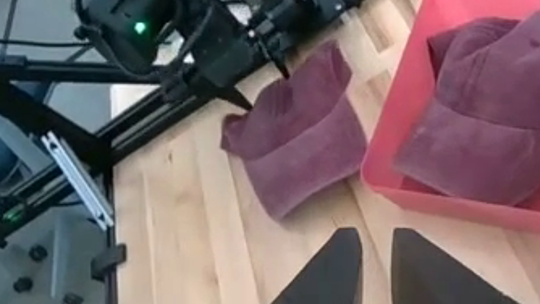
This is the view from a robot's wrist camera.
> Give me the side offset to the stitched brim at pixel [319, 157], measured from the fingertips. Use inches. Tell me briefly.
Roughly 0.7 in left for the stitched brim at pixel [319, 157].
> Give the depth of the stitched brim at pixel [319, 157] relative to the camera. Use inches. Tell me briefly.
Approximately 21.8 in.
